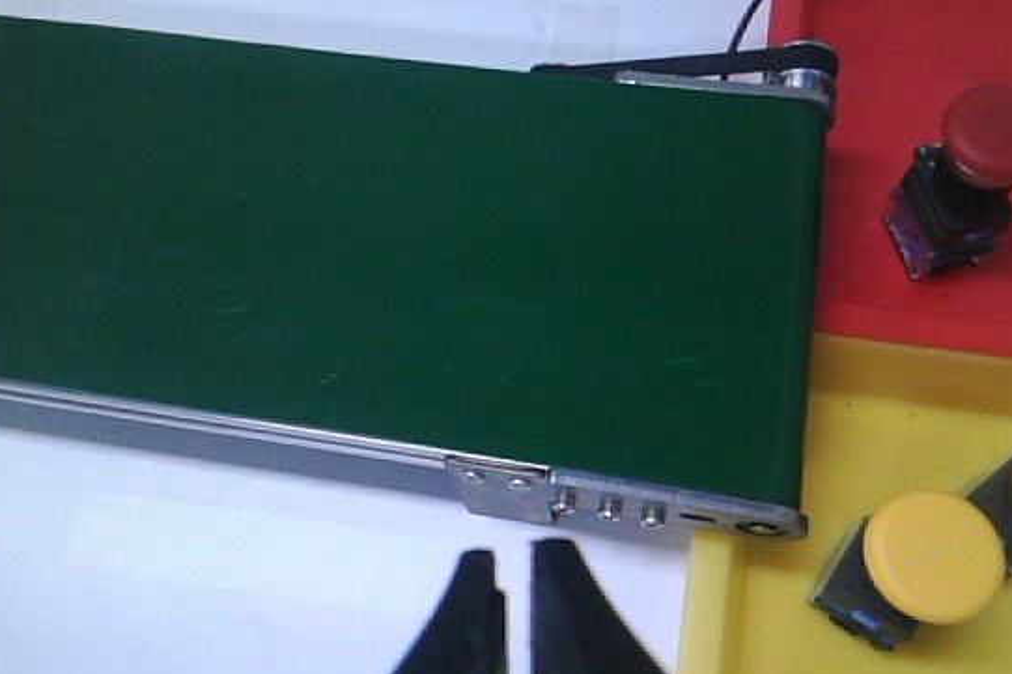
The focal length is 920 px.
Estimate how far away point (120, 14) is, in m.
0.461
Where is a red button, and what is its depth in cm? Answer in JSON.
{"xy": [1003, 133], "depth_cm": 31.6}
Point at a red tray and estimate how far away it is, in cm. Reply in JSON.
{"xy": [928, 17], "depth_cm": 42.9}
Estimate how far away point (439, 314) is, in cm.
31.6
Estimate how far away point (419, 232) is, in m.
0.328
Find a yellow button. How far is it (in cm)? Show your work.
Position in the image: (932, 546)
Edge pixels: (888, 601), (979, 510)
Apparent size = √((979 - 888)² + (601 - 510)²) = 129 px
Physical size ≈ 3.9 cm
Depth = focal length × physical size / apparent size = 920 × 3.9 / 129 = 27.8 cm
